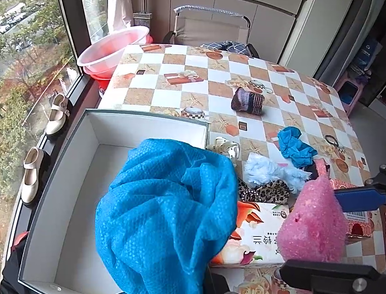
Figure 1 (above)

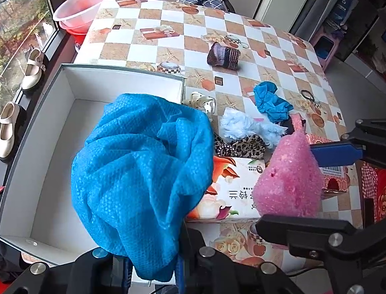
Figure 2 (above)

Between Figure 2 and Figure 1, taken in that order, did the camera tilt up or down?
Up

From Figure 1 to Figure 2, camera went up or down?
Down

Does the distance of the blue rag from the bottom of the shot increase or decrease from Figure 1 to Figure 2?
Increase

